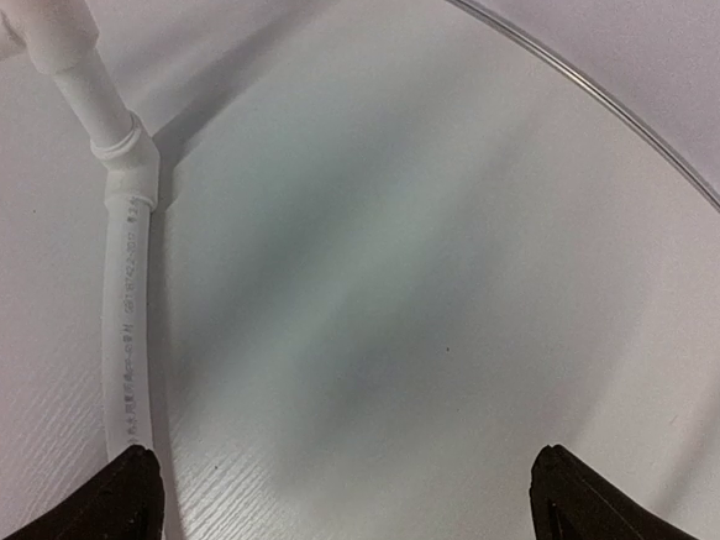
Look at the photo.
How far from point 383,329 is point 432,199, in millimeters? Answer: 88 millimeters.
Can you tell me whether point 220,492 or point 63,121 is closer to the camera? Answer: Point 220,492.
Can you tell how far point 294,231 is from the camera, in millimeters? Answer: 248 millimeters.
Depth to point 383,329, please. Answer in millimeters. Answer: 234 millimeters.
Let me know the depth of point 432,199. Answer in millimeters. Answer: 262 millimeters.
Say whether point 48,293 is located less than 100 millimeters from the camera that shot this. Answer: No.
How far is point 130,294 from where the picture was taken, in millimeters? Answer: 203 millimeters.
